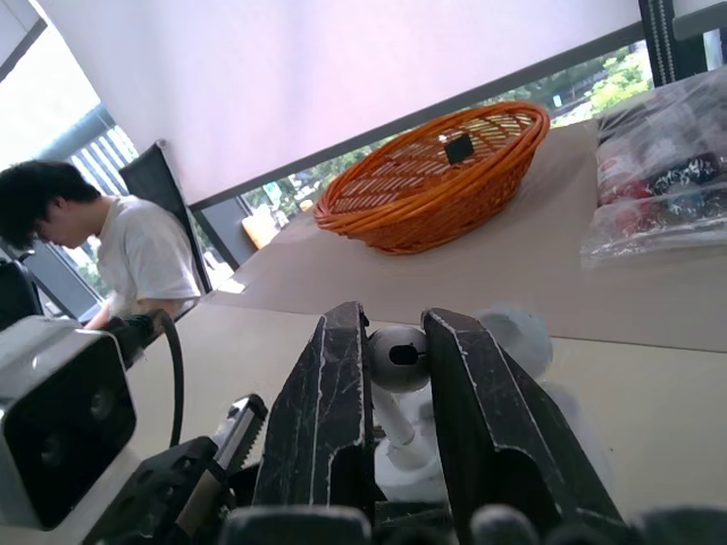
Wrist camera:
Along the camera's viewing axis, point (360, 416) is 6.0 centimeters out.
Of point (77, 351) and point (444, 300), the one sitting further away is point (444, 300).
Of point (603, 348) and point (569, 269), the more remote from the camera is point (569, 269).
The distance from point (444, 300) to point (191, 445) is 25.8 centimeters.
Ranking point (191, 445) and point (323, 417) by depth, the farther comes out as point (191, 445).
